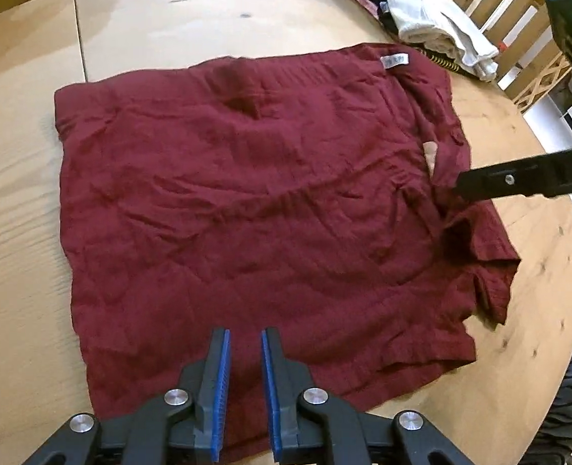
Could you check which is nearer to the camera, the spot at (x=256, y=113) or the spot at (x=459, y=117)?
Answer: The spot at (x=256, y=113)
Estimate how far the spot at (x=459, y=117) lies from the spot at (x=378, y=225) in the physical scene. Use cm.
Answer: 20.7 cm
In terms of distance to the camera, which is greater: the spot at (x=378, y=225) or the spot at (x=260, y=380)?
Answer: The spot at (x=378, y=225)
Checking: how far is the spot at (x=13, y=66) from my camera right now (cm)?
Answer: 15.0 cm
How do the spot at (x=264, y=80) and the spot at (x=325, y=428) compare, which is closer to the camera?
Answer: The spot at (x=325, y=428)
